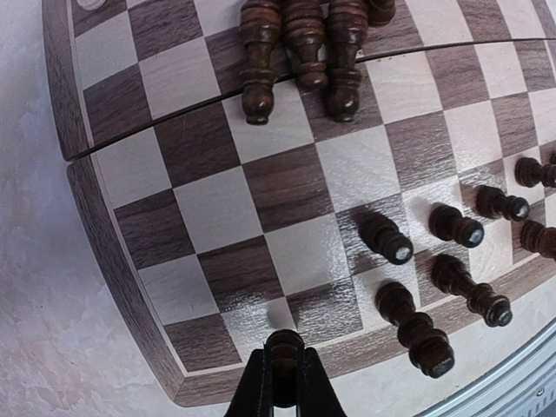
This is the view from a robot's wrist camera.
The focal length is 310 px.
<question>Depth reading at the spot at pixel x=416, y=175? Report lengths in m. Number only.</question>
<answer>0.124</answer>
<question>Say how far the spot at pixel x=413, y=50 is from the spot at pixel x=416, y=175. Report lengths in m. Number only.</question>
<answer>0.056</answer>
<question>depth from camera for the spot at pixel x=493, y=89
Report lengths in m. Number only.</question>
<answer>0.117</answer>
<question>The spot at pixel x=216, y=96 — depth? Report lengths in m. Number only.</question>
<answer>0.117</answer>
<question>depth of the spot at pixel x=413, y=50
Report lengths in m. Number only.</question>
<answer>0.116</answer>
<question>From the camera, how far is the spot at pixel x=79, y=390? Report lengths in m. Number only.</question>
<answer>0.172</answer>
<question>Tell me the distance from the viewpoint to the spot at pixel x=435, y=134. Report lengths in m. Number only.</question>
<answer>0.121</answer>
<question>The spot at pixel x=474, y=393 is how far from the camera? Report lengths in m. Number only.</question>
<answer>0.177</answer>
